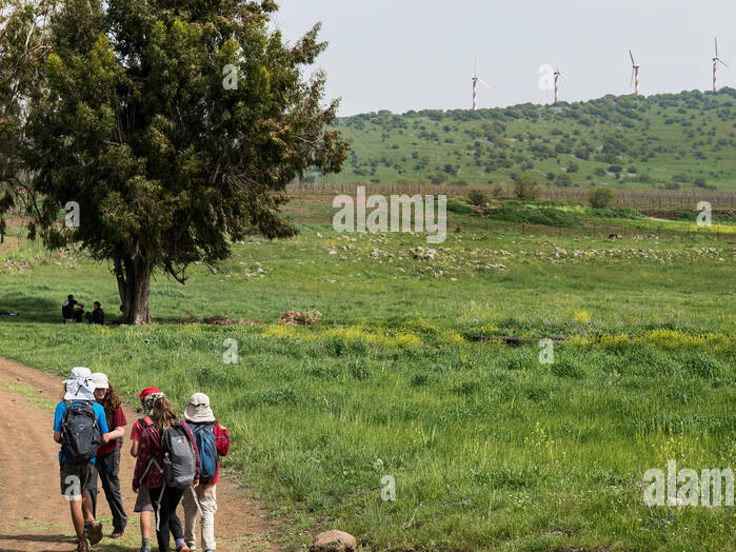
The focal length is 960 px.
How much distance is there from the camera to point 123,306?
40.6 meters

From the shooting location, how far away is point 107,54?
3566cm

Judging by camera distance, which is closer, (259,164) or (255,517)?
(255,517)

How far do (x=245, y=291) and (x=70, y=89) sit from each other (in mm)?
21145

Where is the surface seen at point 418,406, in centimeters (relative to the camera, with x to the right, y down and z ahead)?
(106, 272, 2014)

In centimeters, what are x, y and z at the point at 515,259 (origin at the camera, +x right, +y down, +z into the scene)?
(1055, -117, 6846)

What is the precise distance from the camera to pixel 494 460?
15120 mm

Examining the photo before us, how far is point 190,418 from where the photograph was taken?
1227 cm

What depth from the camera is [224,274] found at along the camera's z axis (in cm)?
6094

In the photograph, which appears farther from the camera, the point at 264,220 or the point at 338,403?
the point at 264,220

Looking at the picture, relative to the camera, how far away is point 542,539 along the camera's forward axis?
10917mm

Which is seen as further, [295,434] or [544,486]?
[295,434]

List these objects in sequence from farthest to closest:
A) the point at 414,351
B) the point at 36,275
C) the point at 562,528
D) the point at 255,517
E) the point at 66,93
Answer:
the point at 36,275 > the point at 66,93 > the point at 414,351 > the point at 255,517 > the point at 562,528

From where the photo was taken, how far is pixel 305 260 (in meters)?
65.5

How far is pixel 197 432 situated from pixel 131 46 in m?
29.4

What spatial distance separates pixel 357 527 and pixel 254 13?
29774mm

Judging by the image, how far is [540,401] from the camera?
20674 millimetres

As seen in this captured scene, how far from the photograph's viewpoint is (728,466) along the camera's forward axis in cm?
1462

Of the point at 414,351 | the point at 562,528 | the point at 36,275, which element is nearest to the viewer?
the point at 562,528

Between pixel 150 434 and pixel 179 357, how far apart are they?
50.9 ft

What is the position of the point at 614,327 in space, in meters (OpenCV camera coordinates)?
(9.30, 1.93, 36.08)

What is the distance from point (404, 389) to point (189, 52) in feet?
62.4

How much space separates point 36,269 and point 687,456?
53.4 meters
